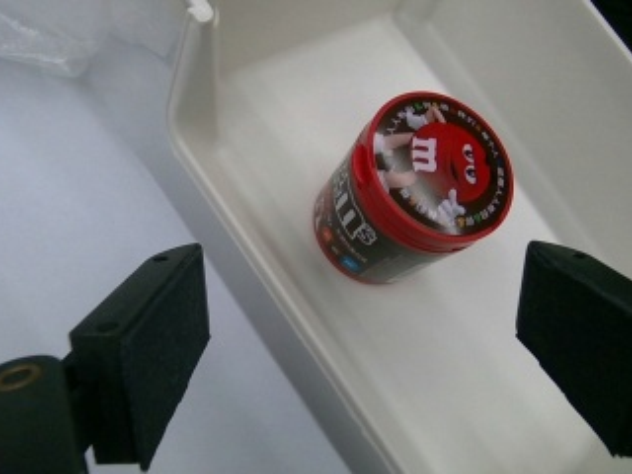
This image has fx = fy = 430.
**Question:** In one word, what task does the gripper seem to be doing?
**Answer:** Grasping

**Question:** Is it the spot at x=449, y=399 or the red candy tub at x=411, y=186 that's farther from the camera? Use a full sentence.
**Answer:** In terms of distance to the camera, between the spot at x=449, y=399 and the red candy tub at x=411, y=186 the larger belongs to the spot at x=449, y=399.

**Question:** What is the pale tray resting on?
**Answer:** The tray is resting on a pale, flat surface.

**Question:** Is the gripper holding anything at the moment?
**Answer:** No, its black jaws are open and are not holding anything.

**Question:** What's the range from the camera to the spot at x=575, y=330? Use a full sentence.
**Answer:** The spot at x=575, y=330 lies at roughly 78 millimetres from the camera.

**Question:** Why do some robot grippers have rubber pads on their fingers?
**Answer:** Rubber pads add friction and a little cushioning, so objects are less likely to slip or get damaged.

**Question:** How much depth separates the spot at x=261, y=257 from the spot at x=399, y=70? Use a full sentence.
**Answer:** The difference in camera distance, the spot at x=399, y=70 minus the spot at x=261, y=257, is 89 millimetres.

